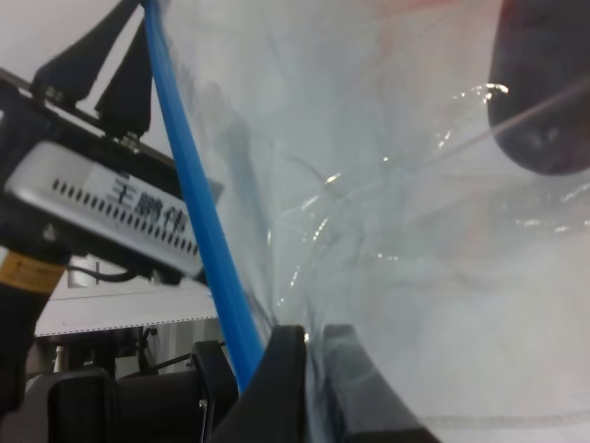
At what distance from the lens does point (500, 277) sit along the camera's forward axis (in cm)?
25.5

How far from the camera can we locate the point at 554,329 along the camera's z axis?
0.24m

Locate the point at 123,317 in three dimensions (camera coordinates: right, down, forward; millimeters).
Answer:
(-446, 242, 1468)

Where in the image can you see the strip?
(197, 211)

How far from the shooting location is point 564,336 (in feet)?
0.77

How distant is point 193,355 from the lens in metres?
0.65

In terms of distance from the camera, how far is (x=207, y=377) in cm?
60.4

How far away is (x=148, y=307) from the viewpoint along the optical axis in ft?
4.80

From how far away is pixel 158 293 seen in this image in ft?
4.79

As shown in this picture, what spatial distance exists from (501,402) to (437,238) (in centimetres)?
7.7

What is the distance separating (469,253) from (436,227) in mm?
19

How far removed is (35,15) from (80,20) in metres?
0.05

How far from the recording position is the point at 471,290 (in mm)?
257

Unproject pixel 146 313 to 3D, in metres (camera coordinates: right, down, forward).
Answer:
(-0.386, 0.232, 1.466)
